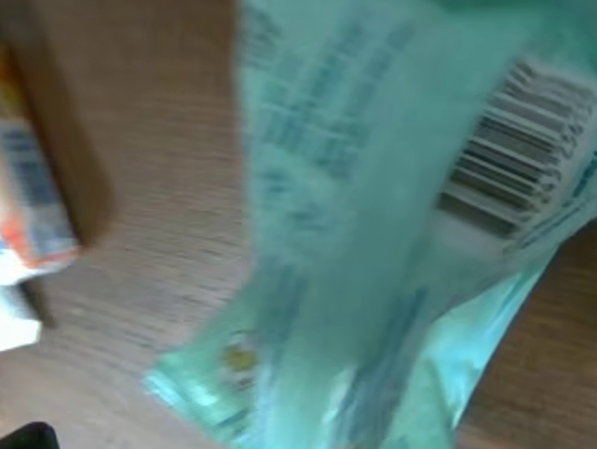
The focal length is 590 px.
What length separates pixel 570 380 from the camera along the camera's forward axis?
0.385 feet

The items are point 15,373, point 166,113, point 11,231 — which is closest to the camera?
point 166,113

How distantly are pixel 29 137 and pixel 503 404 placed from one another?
16.9cm

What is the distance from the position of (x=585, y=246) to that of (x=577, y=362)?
2.5 cm

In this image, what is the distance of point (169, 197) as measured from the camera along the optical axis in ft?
0.58

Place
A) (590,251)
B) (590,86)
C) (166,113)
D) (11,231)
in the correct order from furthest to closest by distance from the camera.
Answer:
(11,231), (166,113), (590,251), (590,86)

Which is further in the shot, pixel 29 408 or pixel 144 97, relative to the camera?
pixel 29 408

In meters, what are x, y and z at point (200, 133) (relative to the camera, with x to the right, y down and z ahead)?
(-0.026, -0.024, 0.163)

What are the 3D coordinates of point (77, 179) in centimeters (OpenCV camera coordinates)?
(-7.3, -1.5, 20.5)

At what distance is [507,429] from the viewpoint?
0.13m

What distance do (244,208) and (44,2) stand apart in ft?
0.31

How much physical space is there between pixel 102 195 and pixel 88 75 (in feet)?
0.12

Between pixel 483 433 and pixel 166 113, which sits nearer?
pixel 483 433

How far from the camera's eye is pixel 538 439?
125 millimetres

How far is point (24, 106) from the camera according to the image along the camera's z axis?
206 mm

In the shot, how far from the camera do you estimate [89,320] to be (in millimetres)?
226

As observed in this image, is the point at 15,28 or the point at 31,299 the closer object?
the point at 15,28

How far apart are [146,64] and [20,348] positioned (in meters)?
0.16

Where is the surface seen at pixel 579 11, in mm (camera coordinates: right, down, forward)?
(46, -35, 93)

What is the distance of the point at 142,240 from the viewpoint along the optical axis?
0.631 feet

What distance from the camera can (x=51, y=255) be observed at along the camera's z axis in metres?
0.20

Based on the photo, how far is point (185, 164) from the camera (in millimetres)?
170

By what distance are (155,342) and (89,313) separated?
36 mm
